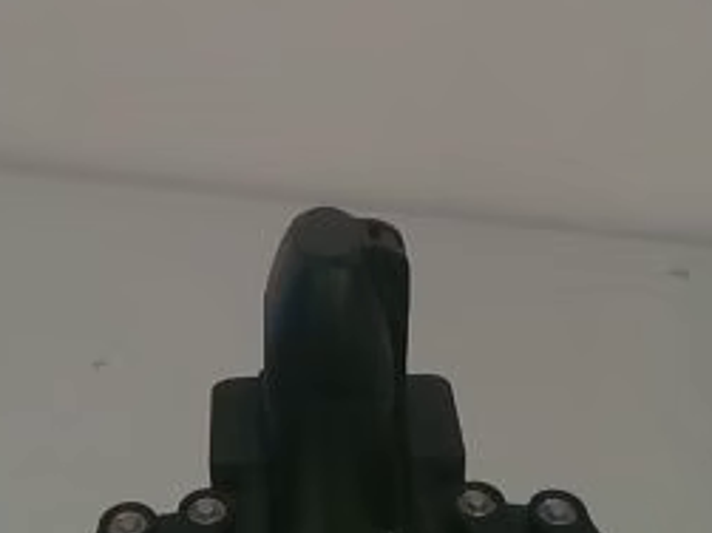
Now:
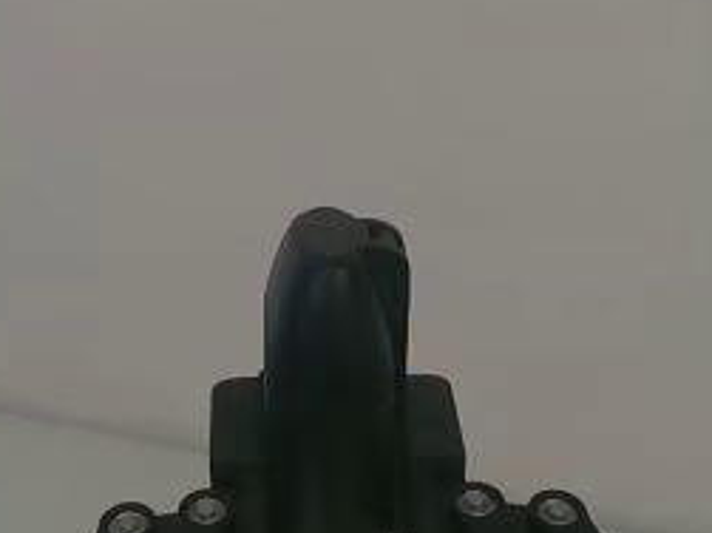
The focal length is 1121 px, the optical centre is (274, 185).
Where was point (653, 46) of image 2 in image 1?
out of view
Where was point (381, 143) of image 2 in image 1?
out of view
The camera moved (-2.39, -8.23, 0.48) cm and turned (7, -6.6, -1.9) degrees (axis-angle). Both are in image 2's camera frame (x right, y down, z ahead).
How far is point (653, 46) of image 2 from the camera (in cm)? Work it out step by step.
Same point in image 1: out of view, so can't triangulate
Estimated depth ≈ 46.7 cm
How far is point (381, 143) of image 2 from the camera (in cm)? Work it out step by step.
Same point in image 1: out of view, so can't triangulate
Estimated depth ≈ 51.9 cm
